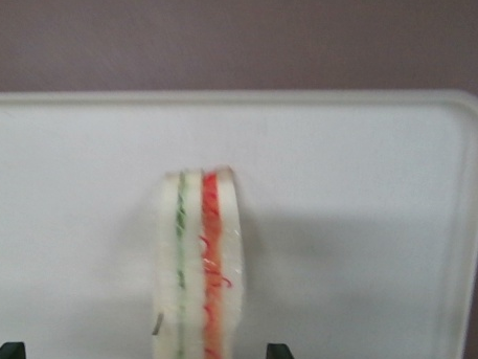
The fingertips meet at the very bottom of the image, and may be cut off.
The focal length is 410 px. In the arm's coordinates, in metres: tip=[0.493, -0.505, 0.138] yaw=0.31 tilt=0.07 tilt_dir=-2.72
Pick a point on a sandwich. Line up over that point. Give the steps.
Sandwich: pixel (198, 298)
Spot straight below the gripper: (166, 287)
Error right in the image: about 0.018 m
Error up in the image: about -0.005 m
Image right, in the arm's axes = (cos(yaw), sin(yaw)) = (cos(0.31), sin(0.31)) = (0.952, 0.305)
Image up, in the arm's axes = (-sin(yaw), cos(yaw)) = (-0.305, 0.952)
Move = error right * image right + error up * image up = 0.018 * (0.952, 0.305) + (-0.005) * (-0.305, 0.952) = (0.019, 0.001) m
New position = tip + move = (0.493, -0.505) + (0.019, 0.001) = (0.512, -0.504) m
Length of the move = sqrt(0.019^2 + 0.001^2) = 0.019 m
Already lined up (within 0.02 m)? 0.019 < 0.02, so yes
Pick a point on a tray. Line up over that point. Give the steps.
Tray: pixel (52, 171)
Spot straight below the gripper: (166, 287)
Error right in the image: about -0.087 m
Error up in the image: about 0.063 m
Image right, in the arm's axes = (cos(yaw), sin(yaw)) = (cos(0.31), sin(0.31)) = (0.952, 0.305)
Image up, in the arm's axes = (-sin(yaw), cos(yaw)) = (-0.305, 0.952)
Move = error right * image right + error up * image up = -0.087 * (0.952, 0.305) + 0.063 * (-0.305, 0.952) = (-0.102, 0.033) m
New position = tip + move = (0.493, -0.505) + (-0.102, 0.033) = (0.391, -0.472) m
Length of the move = sqrt((-0.102)^2 + 0.033^2) = 0.107 m
Already lined up (within 0.02 m)? 0.107 >= 0.02, so no
